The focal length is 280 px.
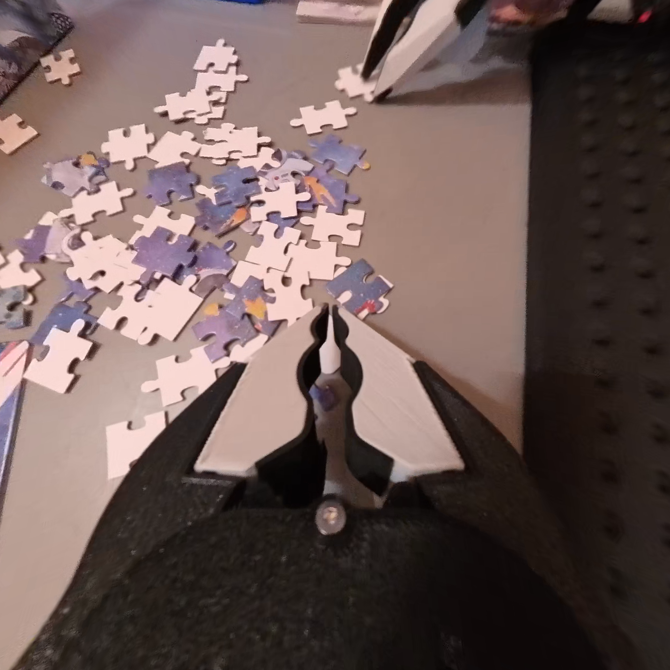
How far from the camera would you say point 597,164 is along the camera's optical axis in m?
0.175

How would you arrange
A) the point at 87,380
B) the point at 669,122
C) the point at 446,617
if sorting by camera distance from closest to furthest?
the point at 446,617, the point at 87,380, the point at 669,122

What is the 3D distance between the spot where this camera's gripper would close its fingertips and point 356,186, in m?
0.101

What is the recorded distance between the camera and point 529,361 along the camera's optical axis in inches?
6.26

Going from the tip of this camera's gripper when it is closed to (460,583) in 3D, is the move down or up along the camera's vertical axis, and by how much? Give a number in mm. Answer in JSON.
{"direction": "down", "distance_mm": 53}

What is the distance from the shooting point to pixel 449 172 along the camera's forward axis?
19.8 centimetres

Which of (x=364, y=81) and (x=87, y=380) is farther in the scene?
(x=364, y=81)

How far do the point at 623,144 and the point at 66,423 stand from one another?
0.372 metres

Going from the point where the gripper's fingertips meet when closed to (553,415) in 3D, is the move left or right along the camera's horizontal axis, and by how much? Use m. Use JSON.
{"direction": "right", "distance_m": 0.109}

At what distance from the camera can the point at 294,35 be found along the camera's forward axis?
0.240 meters

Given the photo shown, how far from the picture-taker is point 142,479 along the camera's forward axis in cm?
6.1

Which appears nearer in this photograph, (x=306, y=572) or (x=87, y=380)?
(x=306, y=572)

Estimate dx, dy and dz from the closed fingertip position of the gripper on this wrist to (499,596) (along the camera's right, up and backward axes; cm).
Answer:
(2.5, -5.4, 11.0)

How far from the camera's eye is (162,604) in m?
0.041

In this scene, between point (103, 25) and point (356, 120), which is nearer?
point (356, 120)

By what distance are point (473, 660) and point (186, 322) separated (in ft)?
0.585

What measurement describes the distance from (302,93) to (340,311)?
206mm

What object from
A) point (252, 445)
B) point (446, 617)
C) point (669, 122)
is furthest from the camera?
point (669, 122)

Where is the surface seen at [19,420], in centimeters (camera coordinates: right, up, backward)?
(-17.5, -4.7, -15.5)

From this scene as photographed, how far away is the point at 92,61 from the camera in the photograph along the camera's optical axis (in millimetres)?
237

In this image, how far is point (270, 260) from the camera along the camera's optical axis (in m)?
0.179

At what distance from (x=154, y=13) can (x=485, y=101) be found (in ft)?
0.988

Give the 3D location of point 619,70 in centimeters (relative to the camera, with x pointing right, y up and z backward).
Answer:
(19.9, 18.5, -19.6)

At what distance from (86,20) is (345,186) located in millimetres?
296

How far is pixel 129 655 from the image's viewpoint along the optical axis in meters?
0.037

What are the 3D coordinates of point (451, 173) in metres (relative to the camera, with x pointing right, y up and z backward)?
(0.082, 0.114, -0.198)

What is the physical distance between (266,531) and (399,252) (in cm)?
16.8
